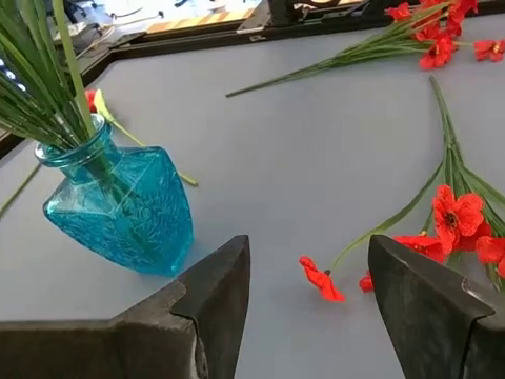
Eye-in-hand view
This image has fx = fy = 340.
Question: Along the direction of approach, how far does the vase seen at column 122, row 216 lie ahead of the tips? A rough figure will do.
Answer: approximately 9cm

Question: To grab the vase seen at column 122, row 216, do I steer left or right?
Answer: left

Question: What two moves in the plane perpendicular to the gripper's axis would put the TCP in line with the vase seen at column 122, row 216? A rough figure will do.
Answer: 11cm left and 3cm down

